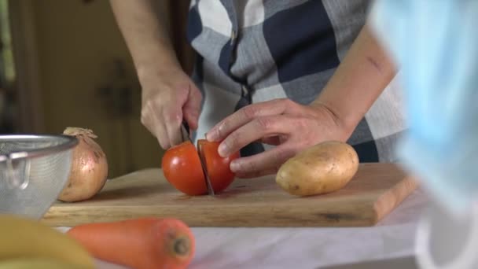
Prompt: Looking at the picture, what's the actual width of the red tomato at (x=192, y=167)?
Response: 0.09m

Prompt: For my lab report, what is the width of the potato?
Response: 0.05m

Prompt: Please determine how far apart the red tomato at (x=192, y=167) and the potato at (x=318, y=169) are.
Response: 0.18m

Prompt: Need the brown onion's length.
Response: 0.09m

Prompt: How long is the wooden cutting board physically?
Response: 0.42m

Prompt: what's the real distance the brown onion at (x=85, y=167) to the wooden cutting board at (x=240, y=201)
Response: 0.21m

